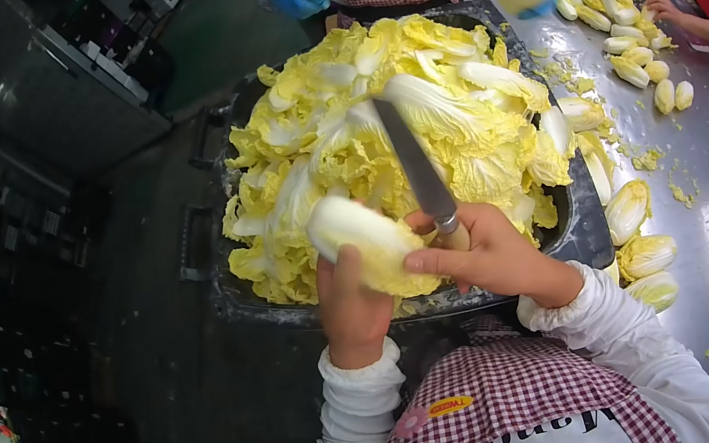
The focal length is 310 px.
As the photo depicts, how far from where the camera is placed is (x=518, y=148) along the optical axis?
293mm

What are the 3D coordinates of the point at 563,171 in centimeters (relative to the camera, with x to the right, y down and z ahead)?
(25.3, -5.4, 30.8)

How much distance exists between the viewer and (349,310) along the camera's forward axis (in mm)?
253

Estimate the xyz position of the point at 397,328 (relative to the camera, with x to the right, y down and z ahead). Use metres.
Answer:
(0.177, 0.460, 1.253)

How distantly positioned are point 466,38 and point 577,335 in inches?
18.20

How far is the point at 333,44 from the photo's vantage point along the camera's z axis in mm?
505

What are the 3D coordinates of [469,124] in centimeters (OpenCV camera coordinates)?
(11.7, -9.7, 28.7)

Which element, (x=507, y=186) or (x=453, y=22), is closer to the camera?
(x=507, y=186)

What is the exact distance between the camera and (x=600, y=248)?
300 mm

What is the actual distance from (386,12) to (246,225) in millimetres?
542

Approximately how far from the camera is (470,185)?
0.30 metres

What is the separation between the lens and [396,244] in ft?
0.80

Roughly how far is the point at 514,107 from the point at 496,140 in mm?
146

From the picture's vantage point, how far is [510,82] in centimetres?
34.5

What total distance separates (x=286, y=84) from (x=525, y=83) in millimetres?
408

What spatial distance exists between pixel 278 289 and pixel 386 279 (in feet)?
0.82

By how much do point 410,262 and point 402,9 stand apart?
1.943ft

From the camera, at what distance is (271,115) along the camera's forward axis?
1.688 feet

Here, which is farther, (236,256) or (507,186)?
(236,256)

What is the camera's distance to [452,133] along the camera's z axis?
0.29 meters
